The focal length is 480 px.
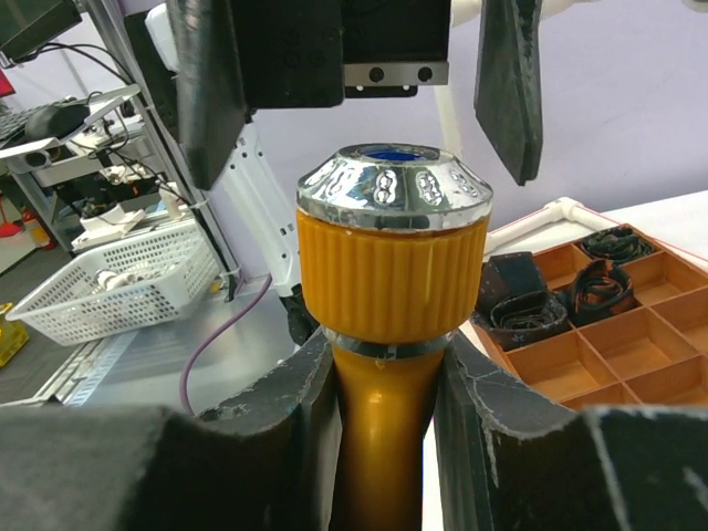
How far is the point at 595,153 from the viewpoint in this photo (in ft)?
2.493

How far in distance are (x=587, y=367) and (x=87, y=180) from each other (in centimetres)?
144.3

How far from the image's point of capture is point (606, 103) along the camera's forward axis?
717 millimetres

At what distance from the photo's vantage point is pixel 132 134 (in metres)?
0.825

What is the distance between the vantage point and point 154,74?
0.479m

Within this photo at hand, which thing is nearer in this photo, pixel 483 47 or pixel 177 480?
pixel 177 480

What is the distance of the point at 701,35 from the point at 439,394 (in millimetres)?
823

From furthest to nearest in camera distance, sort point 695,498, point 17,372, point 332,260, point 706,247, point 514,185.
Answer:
point 17,372 → point 514,185 → point 706,247 → point 332,260 → point 695,498

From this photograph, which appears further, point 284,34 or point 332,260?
point 284,34

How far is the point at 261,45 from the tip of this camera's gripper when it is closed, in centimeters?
11.5

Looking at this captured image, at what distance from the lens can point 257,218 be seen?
1.741 ft

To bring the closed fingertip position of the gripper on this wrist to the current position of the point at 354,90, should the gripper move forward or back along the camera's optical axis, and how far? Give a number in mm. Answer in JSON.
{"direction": "forward", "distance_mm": 52}

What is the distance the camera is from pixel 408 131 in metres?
0.772

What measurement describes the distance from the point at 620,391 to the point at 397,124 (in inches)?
20.38

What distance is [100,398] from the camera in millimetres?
769

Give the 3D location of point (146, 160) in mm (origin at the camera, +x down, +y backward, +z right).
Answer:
(-176, -837, -347)

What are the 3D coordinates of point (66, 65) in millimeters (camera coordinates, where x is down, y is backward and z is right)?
(-1390, -3491, -1985)

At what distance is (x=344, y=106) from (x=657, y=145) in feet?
1.691

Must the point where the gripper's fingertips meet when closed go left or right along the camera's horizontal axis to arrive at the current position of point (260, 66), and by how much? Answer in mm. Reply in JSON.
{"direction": "left", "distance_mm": 47}

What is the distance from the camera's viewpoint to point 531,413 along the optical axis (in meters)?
0.071

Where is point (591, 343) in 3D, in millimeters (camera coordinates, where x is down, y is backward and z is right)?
(85, -501, 260)

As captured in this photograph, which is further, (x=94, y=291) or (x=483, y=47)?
(x=94, y=291)

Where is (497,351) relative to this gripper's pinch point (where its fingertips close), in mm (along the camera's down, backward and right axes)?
(77, -363, 146)

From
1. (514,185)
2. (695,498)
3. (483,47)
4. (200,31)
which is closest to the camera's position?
(695,498)

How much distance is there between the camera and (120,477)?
0.109 ft

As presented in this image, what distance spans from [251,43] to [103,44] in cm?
74.8

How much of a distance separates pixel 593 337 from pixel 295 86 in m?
0.443
